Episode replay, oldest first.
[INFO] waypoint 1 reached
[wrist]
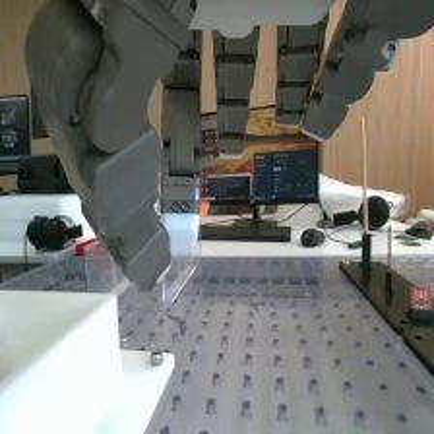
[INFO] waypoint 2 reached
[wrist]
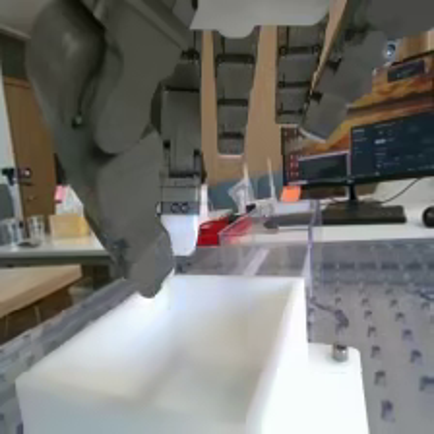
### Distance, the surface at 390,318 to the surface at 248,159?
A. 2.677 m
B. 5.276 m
A

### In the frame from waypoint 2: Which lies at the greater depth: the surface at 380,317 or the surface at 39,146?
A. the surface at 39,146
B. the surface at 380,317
A

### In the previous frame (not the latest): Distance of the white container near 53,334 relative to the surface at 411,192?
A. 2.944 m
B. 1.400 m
A

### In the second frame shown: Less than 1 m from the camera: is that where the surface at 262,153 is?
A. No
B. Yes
A

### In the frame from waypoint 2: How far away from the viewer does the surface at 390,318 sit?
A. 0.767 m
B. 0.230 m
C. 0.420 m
B

